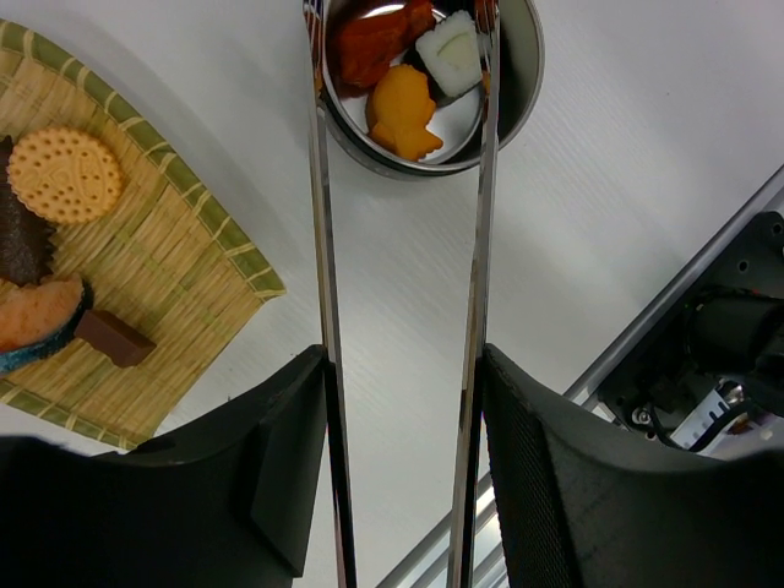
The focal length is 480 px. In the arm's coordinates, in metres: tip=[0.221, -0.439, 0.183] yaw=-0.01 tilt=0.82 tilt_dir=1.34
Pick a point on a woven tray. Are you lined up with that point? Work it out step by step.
Woven tray: at (167, 262)
Spot straight below the gripper: (347, 304)
Gap right in the image: about -0.103 m
Gap up in the image: about 0.028 m
Image right, in the arm's axes = (cos(yaw), sin(yaw)) = (cos(-0.01), sin(-0.01)) = (1.000, -0.010)
Image up, in the arm's axes = (-sin(yaw), cos(yaw)) = (0.010, 1.000)
Move = gap right * image right + gap up * image up = -0.103 * (1.000, -0.010) + 0.028 * (0.010, 1.000) = (-0.103, 0.029) m
Target = tip + move = (0.221, -0.439) + (-0.103, 0.029) = (0.118, -0.410) m
Length of the move = sqrt((-0.103)^2 + 0.029^2) = 0.107 m
Lined up (within 0.02 m)? 0.107 >= 0.02, so no
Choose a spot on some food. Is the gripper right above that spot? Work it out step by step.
Food: at (64, 172)
Spot straight below the gripper: (347, 304)
Gap right in the image: about -0.146 m
Gap up in the image: about 0.075 m
Image right, in the arm's axes = (cos(yaw), sin(yaw)) = (cos(-0.01), sin(-0.01)) = (1.000, -0.010)
Image up, in the arm's axes = (-sin(yaw), cos(yaw)) = (0.010, 1.000)
Move = gap right * image right + gap up * image up = -0.146 * (1.000, -0.010) + 0.075 * (0.010, 1.000) = (-0.145, 0.076) m
Target = tip + move = (0.221, -0.439) + (-0.145, 0.076) = (0.076, -0.363) m
Length of the move = sqrt((-0.145)^2 + 0.076^2) = 0.164 m
Lined up (within 0.02 m)? 0.164 >= 0.02, so no
